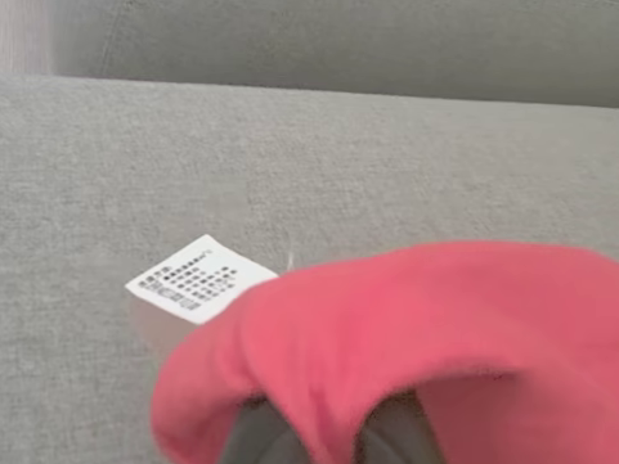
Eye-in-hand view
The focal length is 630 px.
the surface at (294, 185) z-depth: 26.7 cm
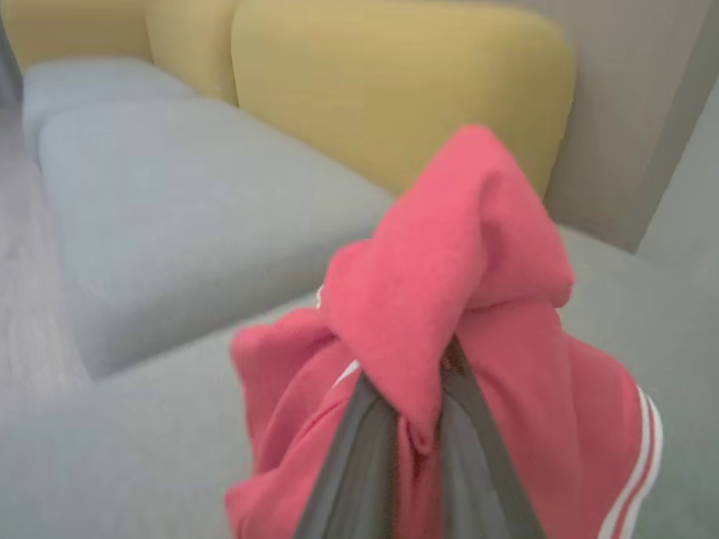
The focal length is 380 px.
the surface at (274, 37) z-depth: 112.7 cm
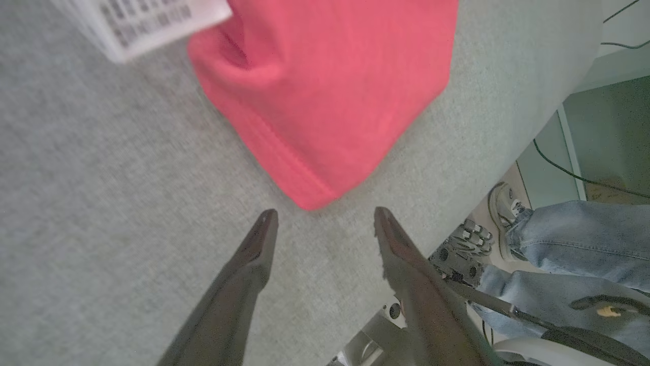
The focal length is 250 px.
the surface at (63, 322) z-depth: 8.5 cm
